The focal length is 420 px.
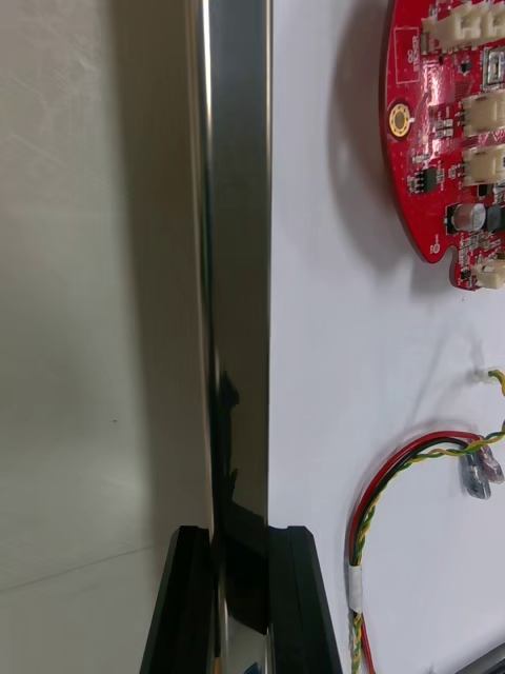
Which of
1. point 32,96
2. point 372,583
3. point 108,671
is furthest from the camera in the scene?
point 372,583

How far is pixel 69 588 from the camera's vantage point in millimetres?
116

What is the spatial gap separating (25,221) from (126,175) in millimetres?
24

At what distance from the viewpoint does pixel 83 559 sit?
11.5 centimetres

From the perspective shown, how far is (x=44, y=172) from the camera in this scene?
0.282ft

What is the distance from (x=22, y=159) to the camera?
0.084 m

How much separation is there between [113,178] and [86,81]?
19 millimetres

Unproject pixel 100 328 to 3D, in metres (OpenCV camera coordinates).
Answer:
(-0.034, -0.002, 0.099)

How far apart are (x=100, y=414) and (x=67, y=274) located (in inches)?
1.42

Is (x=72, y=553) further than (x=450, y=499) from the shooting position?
No

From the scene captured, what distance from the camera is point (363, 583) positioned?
173mm

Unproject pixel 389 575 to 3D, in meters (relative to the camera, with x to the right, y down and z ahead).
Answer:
(0.064, 0.104, 0.179)

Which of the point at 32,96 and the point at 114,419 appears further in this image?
the point at 114,419

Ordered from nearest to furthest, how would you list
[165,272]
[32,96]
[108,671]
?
[32,96] → [165,272] → [108,671]

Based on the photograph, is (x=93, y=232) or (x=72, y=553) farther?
(x=72, y=553)

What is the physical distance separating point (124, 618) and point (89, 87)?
145 millimetres

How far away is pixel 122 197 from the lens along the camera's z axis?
0.306ft

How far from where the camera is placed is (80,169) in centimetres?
8.8

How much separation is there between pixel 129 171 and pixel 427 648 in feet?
0.844

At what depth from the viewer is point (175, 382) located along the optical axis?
0.111 metres

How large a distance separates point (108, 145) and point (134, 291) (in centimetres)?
3.2

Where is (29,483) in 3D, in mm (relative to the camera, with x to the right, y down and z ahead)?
(-53, 37, 103)

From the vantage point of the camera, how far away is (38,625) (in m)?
0.116
